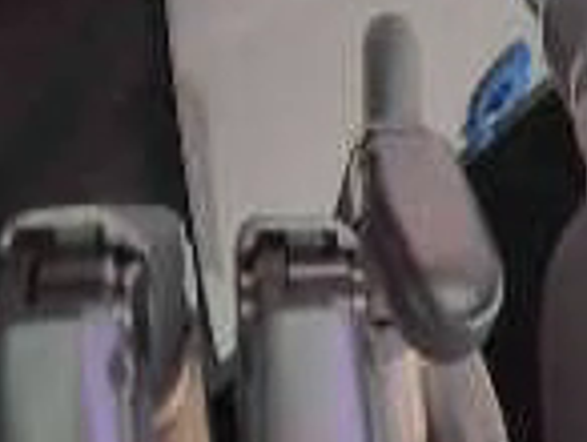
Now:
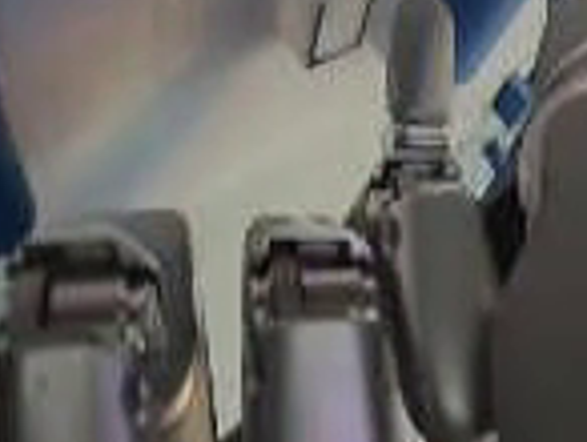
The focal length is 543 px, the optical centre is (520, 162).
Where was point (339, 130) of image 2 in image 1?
out of view
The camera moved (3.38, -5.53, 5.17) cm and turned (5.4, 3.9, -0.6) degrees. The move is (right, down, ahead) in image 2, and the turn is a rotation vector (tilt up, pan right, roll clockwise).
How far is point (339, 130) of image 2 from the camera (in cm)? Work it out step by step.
Match in image 1: out of view, so can't triangulate
Depth ~ 19.5 cm
